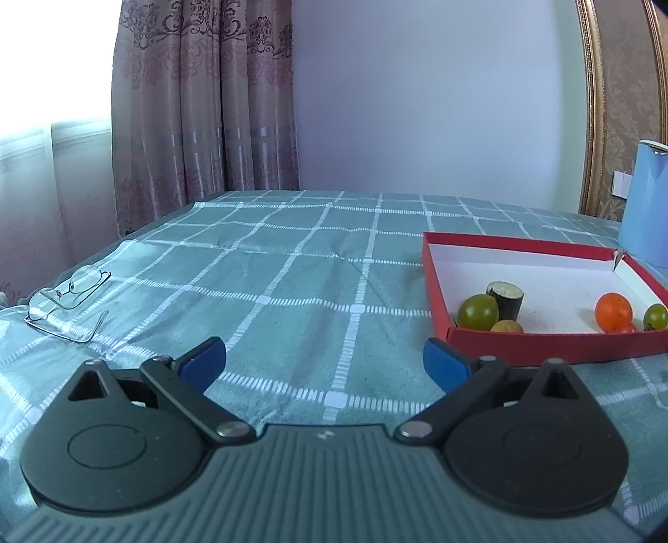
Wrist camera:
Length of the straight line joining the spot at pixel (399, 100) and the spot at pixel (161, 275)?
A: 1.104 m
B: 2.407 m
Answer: A: 1.104 m
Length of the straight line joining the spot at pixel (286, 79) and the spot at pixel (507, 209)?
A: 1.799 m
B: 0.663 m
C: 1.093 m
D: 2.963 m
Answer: C: 1.093 m
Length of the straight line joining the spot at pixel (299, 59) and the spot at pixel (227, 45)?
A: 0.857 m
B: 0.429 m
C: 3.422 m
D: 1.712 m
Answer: B: 0.429 m
